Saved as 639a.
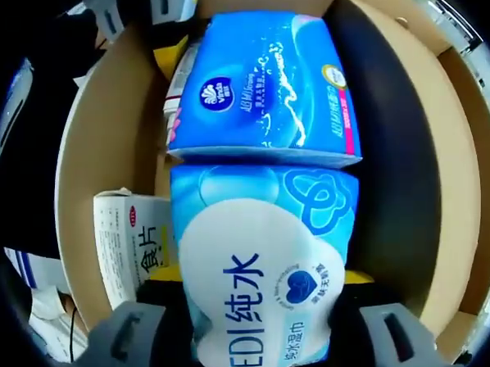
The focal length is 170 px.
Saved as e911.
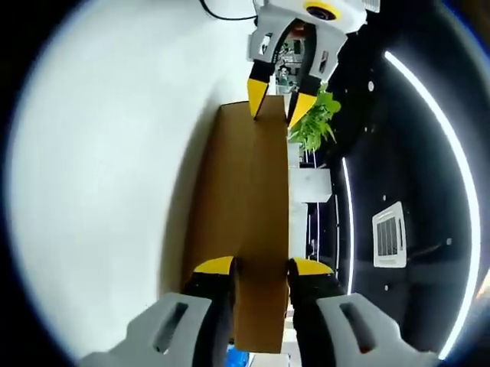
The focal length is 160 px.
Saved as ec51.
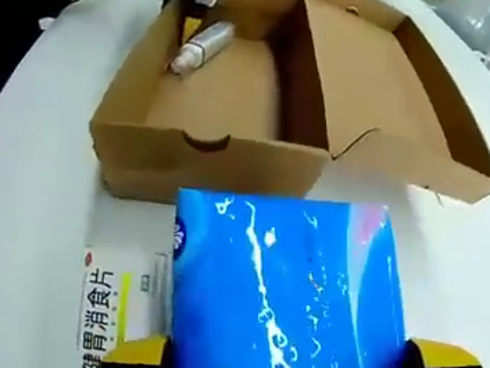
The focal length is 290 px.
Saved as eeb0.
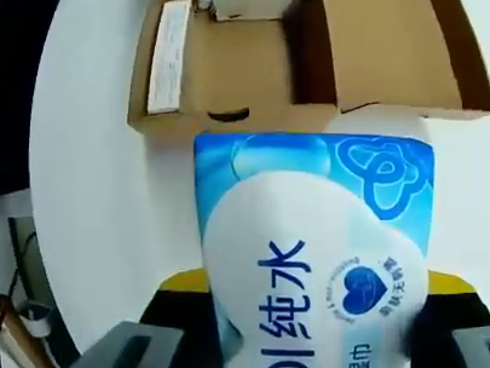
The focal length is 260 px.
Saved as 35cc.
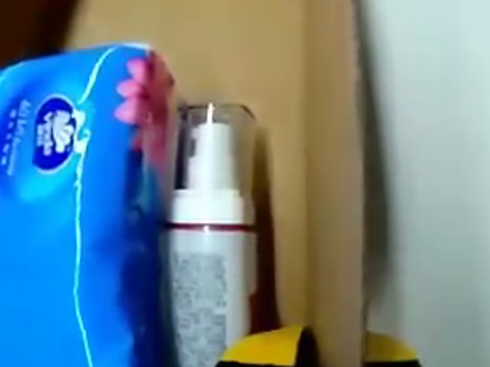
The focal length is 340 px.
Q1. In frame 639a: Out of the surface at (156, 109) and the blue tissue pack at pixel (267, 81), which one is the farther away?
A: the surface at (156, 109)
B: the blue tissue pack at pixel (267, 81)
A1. A

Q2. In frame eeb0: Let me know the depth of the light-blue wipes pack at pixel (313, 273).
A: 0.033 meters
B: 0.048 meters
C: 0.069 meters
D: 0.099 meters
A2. C

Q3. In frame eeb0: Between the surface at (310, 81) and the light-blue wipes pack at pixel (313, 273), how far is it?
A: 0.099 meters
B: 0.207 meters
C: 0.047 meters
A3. B

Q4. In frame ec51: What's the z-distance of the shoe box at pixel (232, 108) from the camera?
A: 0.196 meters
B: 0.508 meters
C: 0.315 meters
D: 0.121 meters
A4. C

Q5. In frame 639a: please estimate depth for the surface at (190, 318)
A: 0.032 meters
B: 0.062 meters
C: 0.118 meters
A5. B

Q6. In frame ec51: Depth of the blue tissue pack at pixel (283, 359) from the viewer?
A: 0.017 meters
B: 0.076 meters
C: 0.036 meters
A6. B

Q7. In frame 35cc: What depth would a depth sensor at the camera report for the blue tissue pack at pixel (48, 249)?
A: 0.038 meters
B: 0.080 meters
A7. B

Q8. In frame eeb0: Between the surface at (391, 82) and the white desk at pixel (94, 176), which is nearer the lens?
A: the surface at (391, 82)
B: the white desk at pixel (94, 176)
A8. A

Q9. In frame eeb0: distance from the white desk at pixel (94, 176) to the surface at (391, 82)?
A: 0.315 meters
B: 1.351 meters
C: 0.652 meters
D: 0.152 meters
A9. A

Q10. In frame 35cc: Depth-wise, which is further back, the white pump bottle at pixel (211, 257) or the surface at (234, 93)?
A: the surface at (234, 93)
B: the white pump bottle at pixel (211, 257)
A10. A

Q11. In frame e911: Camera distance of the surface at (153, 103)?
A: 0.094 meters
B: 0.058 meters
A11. A

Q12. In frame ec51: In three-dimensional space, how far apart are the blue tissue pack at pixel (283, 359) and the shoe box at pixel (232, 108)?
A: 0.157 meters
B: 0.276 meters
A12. B

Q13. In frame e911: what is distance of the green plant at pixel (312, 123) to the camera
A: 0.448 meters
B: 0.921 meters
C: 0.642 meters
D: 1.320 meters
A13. C

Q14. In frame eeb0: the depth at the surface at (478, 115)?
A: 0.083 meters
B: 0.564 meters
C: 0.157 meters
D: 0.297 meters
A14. C

